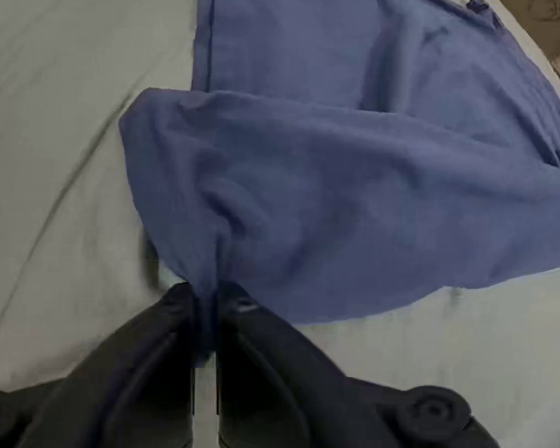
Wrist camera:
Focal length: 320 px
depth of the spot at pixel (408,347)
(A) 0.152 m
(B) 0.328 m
A
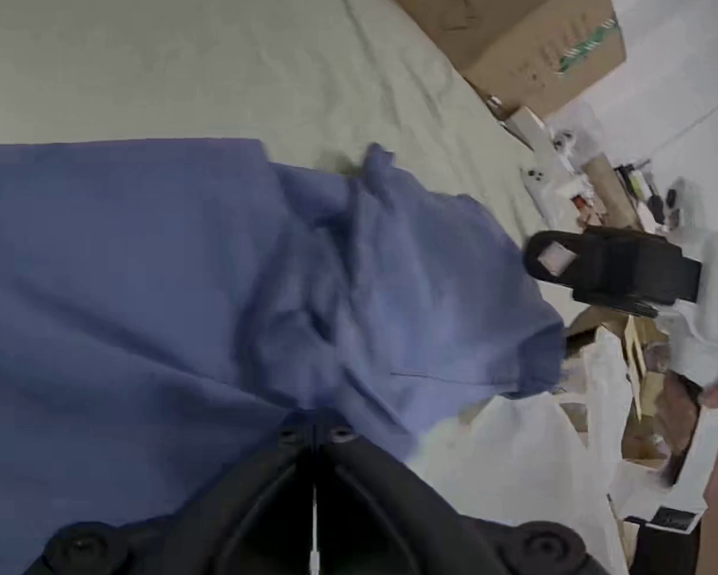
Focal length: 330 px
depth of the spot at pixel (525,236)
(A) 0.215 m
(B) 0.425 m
B
